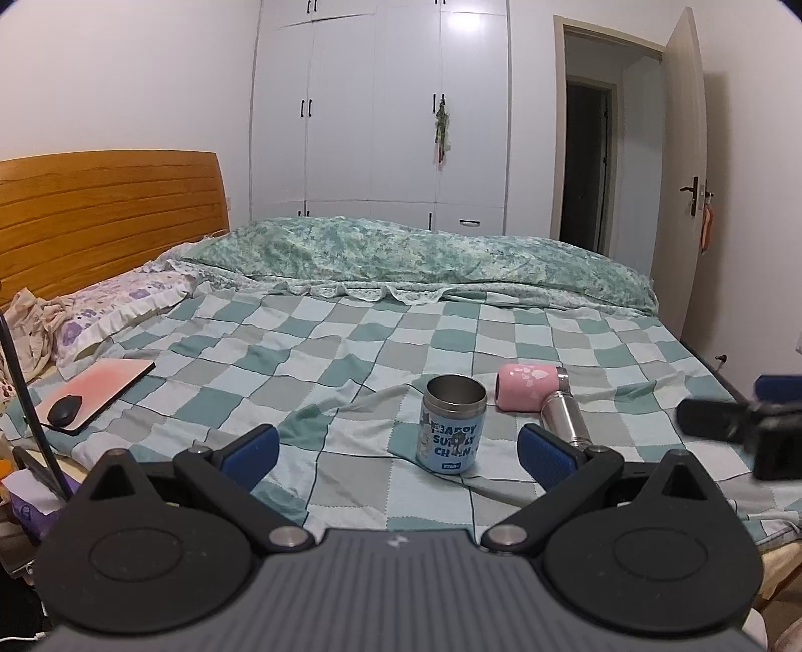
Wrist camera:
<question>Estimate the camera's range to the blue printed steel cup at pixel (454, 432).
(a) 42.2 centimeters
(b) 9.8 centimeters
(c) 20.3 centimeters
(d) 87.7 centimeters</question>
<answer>a</answer>
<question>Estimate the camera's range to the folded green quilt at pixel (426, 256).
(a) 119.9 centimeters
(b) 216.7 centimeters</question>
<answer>a</answer>
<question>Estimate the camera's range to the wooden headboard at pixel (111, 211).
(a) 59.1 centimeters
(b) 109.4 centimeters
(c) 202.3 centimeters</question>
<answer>b</answer>
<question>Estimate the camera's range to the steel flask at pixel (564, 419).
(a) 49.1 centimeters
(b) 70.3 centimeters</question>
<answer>a</answer>
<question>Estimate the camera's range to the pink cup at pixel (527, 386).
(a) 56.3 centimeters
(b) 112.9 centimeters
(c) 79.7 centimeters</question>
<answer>a</answer>
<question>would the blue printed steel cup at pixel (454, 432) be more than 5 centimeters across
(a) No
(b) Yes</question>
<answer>b</answer>
